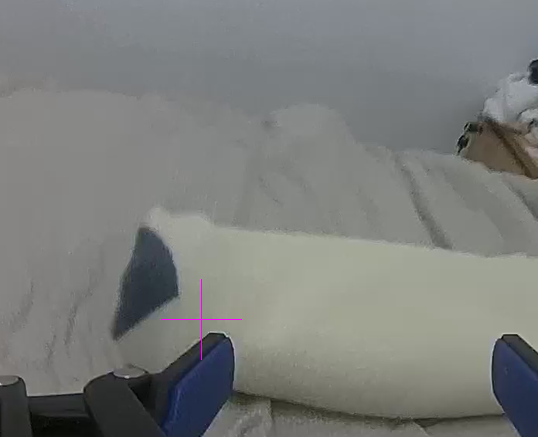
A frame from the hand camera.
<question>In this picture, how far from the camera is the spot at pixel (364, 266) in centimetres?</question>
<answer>I'd say 54.4 cm.</answer>
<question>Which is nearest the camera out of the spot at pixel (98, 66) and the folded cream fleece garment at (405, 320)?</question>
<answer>Closer: the folded cream fleece garment at (405, 320)</answer>
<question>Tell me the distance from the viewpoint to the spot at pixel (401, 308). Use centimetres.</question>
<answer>Looks like 50.9 cm.</answer>
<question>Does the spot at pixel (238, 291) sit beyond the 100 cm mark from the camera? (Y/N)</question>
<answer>N</answer>
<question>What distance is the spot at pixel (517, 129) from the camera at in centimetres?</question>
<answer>The spot at pixel (517, 129) sits about 119.1 cm away.</answer>
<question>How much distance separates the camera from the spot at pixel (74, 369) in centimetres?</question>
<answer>Around 45.5 cm.</answer>
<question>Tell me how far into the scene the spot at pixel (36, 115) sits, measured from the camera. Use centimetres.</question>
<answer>Somewhere near 85.1 cm.</answer>
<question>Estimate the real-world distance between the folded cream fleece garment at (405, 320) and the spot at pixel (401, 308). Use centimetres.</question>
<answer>I get 1.5 cm.</answer>
